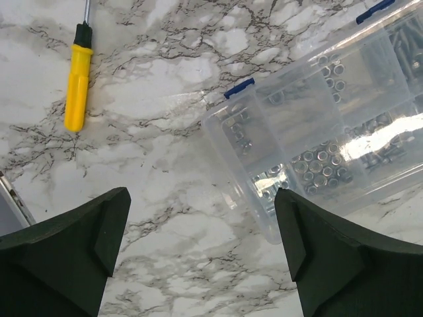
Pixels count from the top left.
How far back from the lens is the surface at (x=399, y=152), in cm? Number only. 24.2
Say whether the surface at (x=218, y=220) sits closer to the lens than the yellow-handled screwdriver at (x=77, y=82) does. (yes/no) No.
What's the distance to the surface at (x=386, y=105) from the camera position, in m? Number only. 0.222
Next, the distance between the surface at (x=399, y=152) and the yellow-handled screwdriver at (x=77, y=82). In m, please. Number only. 0.312
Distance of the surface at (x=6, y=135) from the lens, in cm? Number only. 28.1
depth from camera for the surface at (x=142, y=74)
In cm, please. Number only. 25.1
